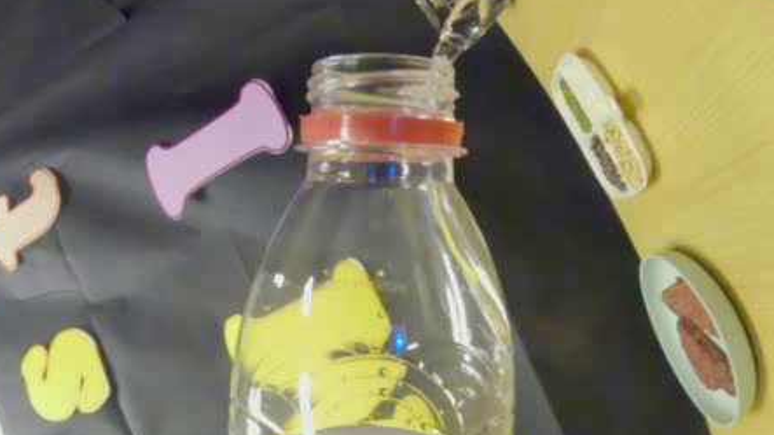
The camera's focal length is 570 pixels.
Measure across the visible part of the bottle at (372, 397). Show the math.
Physical size: about 5.4 cm
Edge pixels: (230, 400), (512, 395)
Size in the image = sqrt((512 - 230)^2 + (400 - 395)^2) = 282 px
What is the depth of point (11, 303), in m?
1.205
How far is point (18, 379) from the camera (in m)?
1.201
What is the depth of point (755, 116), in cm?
24.1
